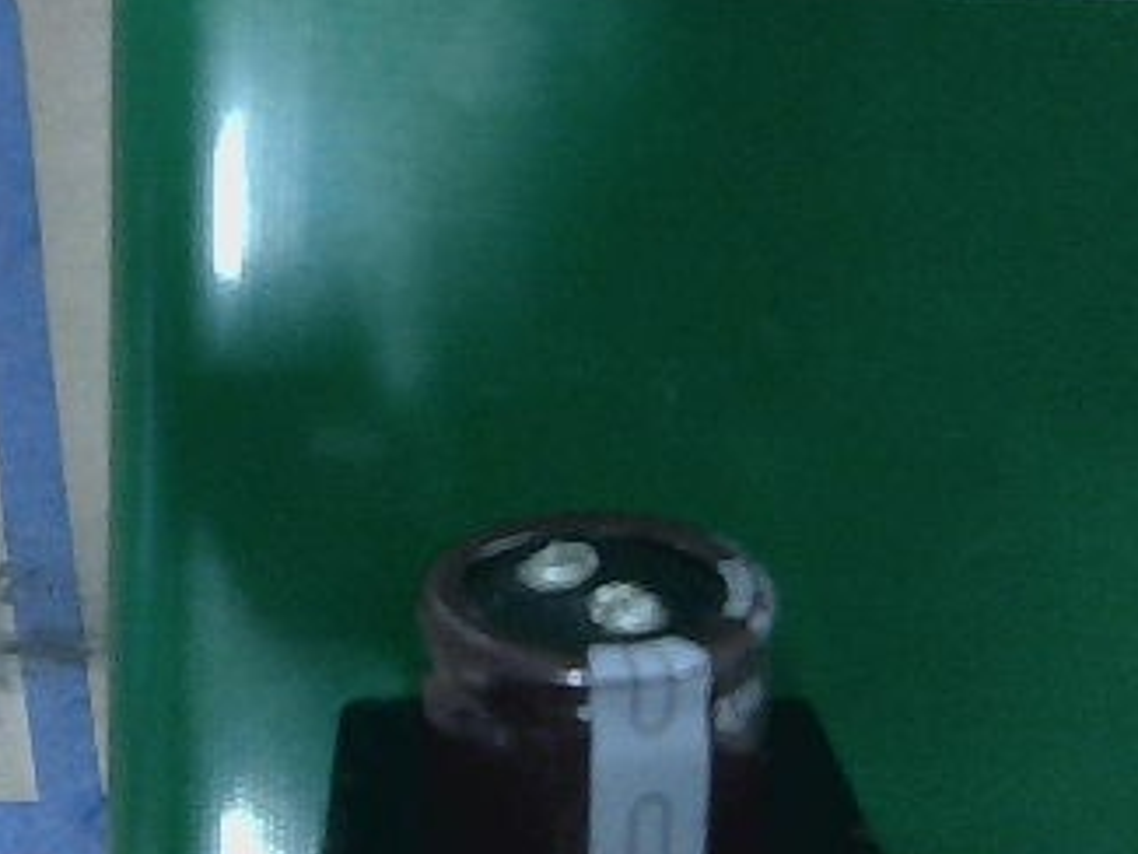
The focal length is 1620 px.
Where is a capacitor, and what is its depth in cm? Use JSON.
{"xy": [597, 642], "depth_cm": 13.7}
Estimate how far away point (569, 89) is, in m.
0.164
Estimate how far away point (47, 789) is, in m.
0.256
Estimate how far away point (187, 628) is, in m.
0.176
